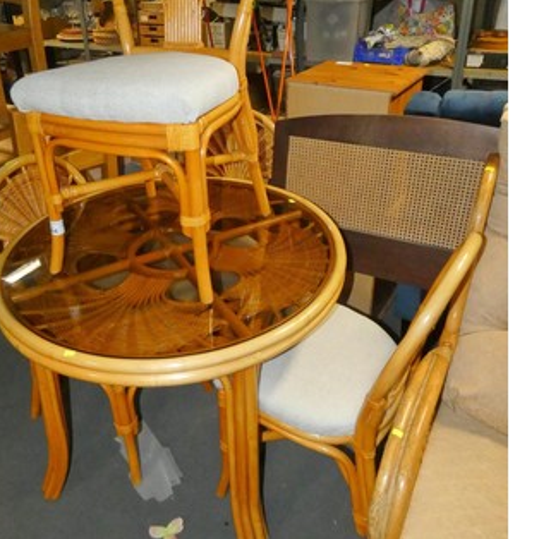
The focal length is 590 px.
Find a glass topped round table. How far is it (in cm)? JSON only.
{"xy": [163, 309], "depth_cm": 128.4}
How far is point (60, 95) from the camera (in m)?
1.261
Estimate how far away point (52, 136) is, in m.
1.358
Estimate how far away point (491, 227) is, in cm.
128.5
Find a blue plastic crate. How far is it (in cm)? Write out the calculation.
Location: (378, 54)
Endpoints: (354, 52), (405, 55)
Apparent size = sqrt((405 - 354)^2 + (55 - 52)^2) = 51 px
Actual size: about 26.4 cm
Depth = focal length * actual size / apparent size = 590 * 26.4 / 51 = 305.4 cm
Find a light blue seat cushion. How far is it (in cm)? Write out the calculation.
Location: (131, 88)
Endpoints: (12, 95), (237, 83)
Apparent size = sqrt((237 - 12)^2 + (95 - 83)^2) = 225 px
Actual size: about 47.7 cm
Depth = focal length * actual size / apparent size = 590 * 47.7 / 225 = 125.1 cm
